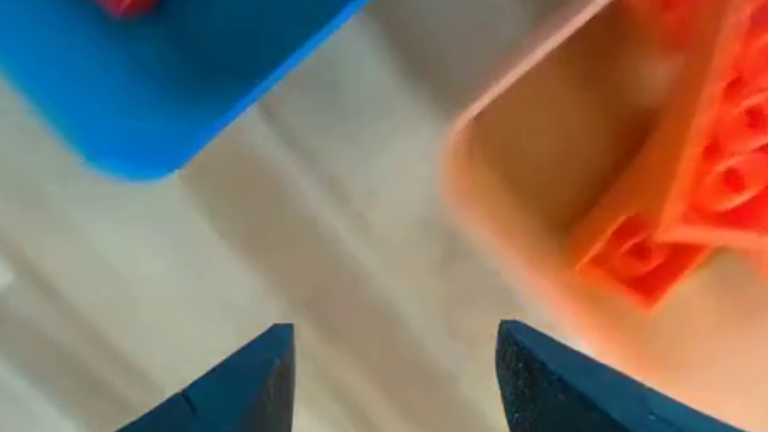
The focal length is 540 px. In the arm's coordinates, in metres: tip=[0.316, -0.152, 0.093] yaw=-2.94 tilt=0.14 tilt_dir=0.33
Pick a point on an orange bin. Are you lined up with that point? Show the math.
Orange bin: at (507, 166)
Going straight down, the gripper lands at: (414, 201)
Error right in the picture ≈ 0.033 m
Error up in the picture ≈ 0.015 m
Picture right, in the arm's axes = (cos(yaw), sin(yaw)) = (cos(-2.94), sin(-2.94)) = (-0.980, -0.200)
Picture up, in the arm's axes = (-sin(yaw), cos(yaw)) = (0.200, -0.980)
Move = error right * picture right + error up * picture up = 0.033 * (-0.980, -0.200) + 0.015 * (0.200, -0.980) = (-0.029, -0.021) m
Goal = tip + move = (0.316, -0.152) + (-0.029, -0.021) = (0.287, -0.173) m
Length of the move = sqrt((-0.029)^2 + (-0.021)^2) = 0.036 m
Lined up (within 0.02 m)? 0.036 >= 0.02, so no
